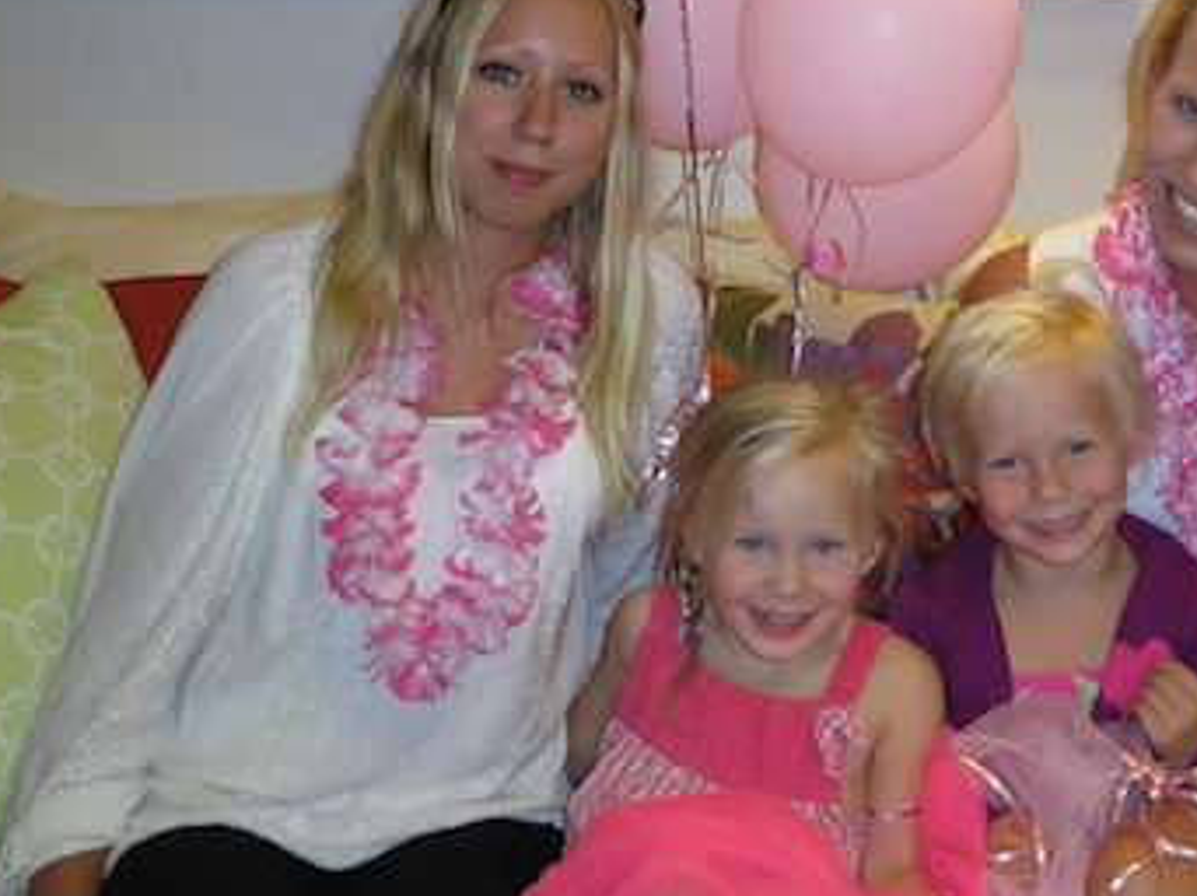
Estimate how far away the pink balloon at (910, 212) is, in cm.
220.7
